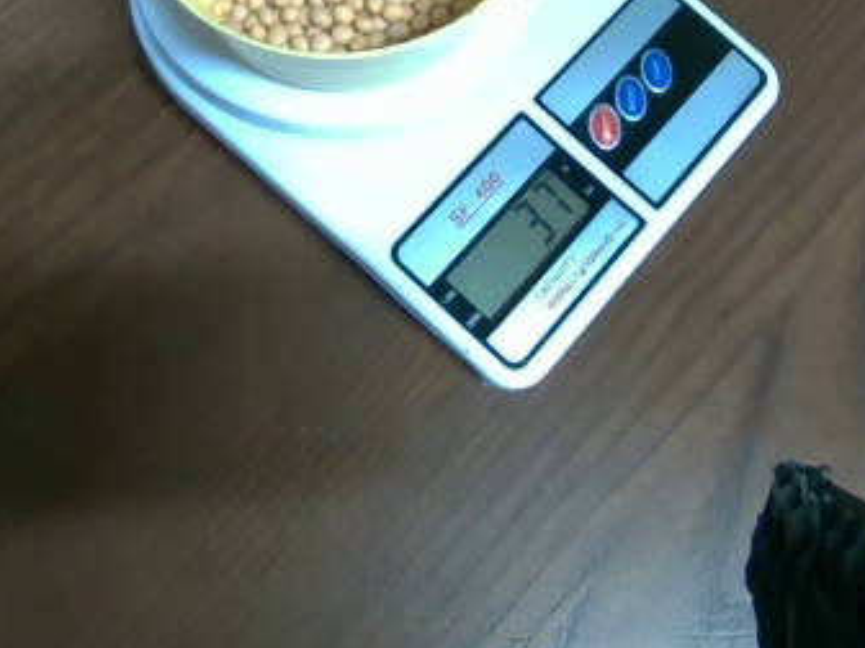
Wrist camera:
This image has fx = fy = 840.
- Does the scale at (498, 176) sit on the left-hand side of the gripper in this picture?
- Nope
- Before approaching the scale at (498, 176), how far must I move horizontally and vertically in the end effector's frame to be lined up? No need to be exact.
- 0.04 meters right and 0.03 meters down.
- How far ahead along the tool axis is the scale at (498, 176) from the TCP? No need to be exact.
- 0.18 meters forward.
